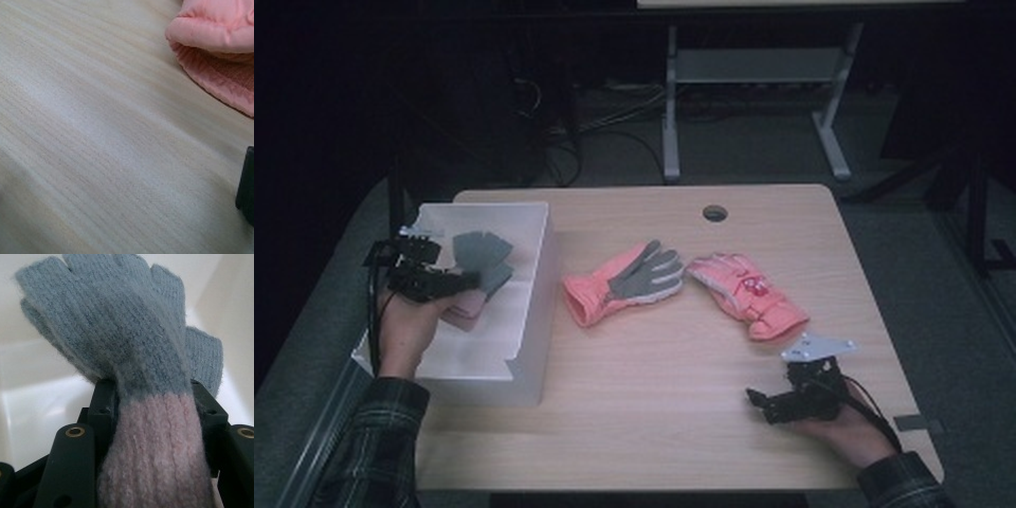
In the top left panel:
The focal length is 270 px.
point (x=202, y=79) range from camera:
125 millimetres
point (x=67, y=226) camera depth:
91 millimetres
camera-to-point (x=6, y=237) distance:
87 millimetres
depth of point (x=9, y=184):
96 millimetres
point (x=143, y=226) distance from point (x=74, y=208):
25 millimetres
